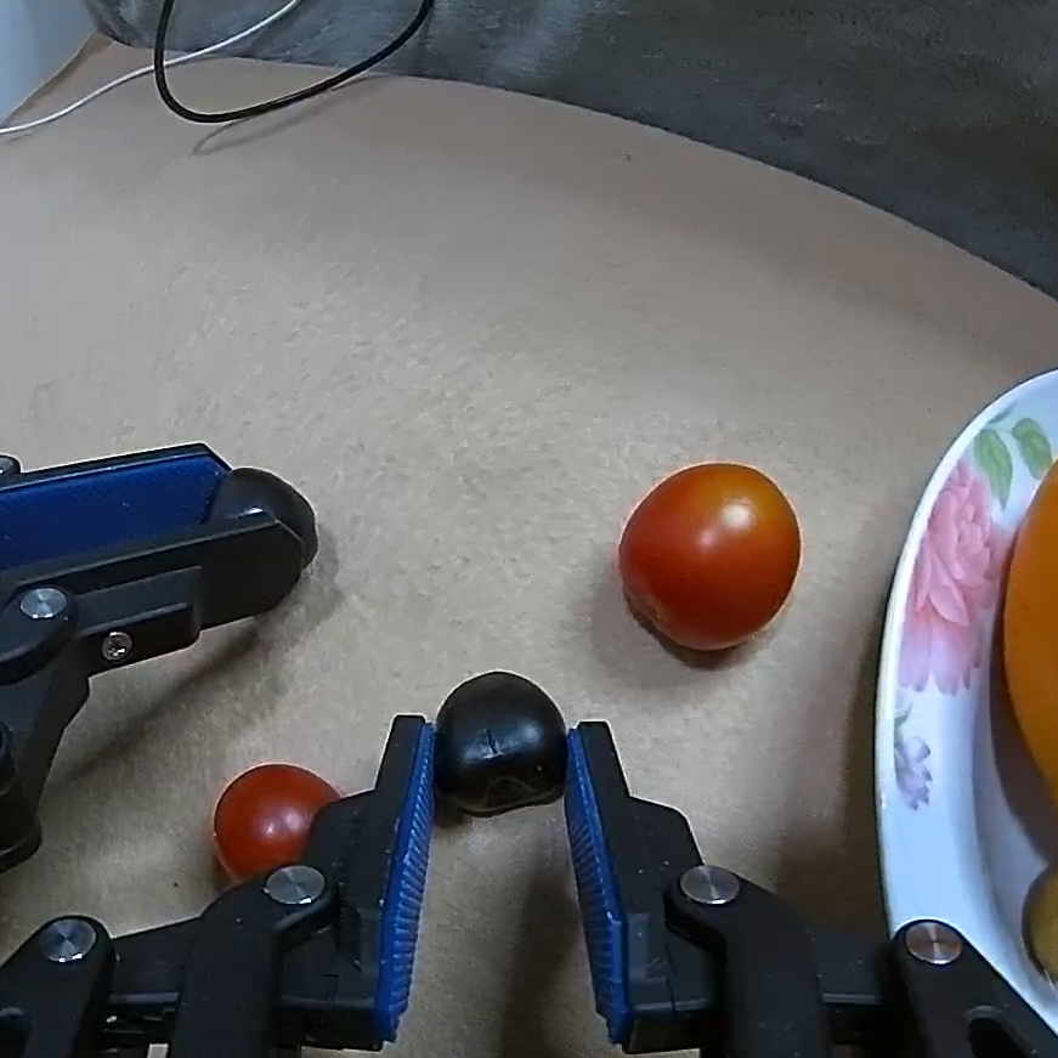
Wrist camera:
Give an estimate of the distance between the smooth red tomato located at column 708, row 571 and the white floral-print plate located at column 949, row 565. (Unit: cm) Around 4.3 centimeters.
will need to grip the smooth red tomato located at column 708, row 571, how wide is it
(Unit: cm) Around 3.3 centimeters.
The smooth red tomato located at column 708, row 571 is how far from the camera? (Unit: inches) Around 4.6 inches.
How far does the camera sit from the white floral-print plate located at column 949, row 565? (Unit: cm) Around 11.0 centimeters.
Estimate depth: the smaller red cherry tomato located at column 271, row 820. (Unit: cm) Around 10.8 centimeters.
